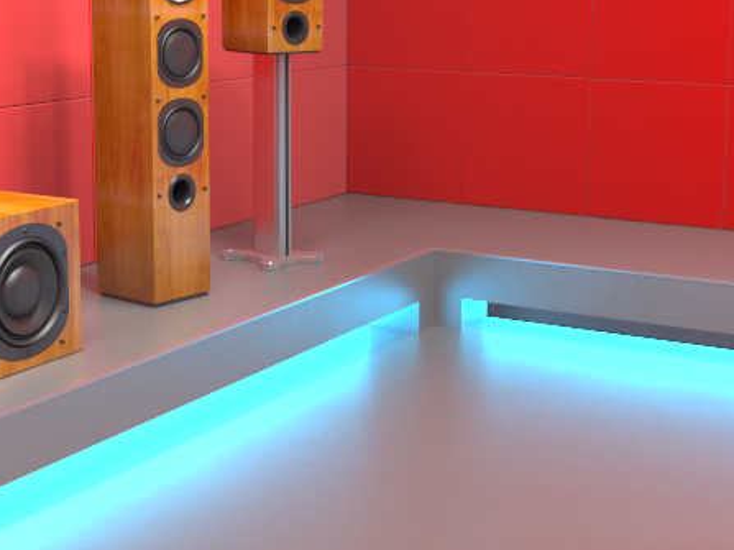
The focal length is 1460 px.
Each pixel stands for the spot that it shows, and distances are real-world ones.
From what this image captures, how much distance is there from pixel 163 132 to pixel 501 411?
1144 millimetres

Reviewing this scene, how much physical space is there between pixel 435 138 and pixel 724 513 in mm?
2579

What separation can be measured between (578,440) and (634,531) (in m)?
0.57

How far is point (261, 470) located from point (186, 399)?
29 cm

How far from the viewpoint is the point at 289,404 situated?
3.89 meters

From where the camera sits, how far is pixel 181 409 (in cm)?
385

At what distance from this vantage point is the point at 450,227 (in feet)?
16.4

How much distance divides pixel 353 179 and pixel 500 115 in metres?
0.68

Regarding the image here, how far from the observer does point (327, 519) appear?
123 inches

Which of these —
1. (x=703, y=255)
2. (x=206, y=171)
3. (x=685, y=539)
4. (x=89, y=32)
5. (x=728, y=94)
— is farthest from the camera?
(x=728, y=94)

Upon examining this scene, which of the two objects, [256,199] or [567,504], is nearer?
[567,504]

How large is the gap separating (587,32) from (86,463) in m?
2.53

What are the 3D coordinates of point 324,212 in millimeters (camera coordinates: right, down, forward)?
(-154, -227, 5278)

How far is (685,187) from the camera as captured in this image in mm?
5018

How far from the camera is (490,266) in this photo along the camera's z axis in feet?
15.0

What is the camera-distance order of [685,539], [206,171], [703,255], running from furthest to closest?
[703,255]
[206,171]
[685,539]

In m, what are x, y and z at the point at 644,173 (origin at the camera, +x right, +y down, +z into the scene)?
(0.98, -0.36, 5.08)

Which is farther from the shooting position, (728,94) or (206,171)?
(728,94)

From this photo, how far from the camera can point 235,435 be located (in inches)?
144

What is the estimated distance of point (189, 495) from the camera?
3264 millimetres

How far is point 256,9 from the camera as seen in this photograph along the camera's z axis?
4.19 metres

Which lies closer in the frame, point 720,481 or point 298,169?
point 720,481

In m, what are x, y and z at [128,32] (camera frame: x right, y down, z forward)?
(-0.62, -0.63, 3.77)
